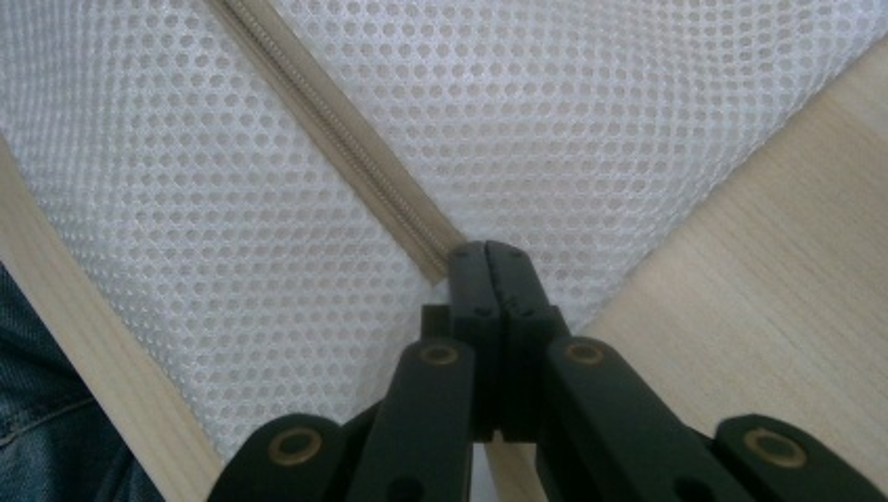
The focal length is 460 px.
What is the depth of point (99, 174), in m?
0.118
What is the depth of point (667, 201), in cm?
10.3
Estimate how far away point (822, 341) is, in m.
0.100
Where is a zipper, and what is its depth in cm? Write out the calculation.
Location: (346, 143)
Edge pixels: (317, 145), (359, 110)
Span in the image = sqrt((359 - 317)**2 + (145 - 110)**2) = 55 px
Physical span ~ 1.4 cm
Distance = focal length * physical span / span in the image = 460 * 1.4 / 55 = 11.7 cm
